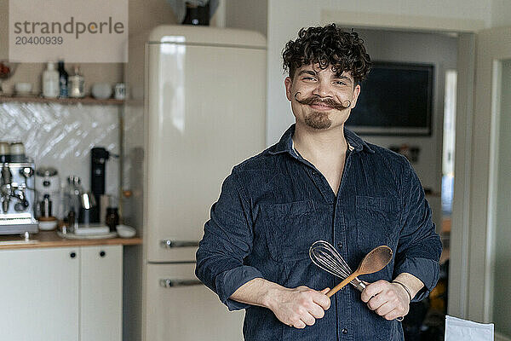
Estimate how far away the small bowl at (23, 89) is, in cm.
363.5
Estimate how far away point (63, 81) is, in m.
3.707
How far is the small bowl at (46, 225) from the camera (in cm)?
359.6
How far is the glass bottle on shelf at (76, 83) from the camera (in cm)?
371.9
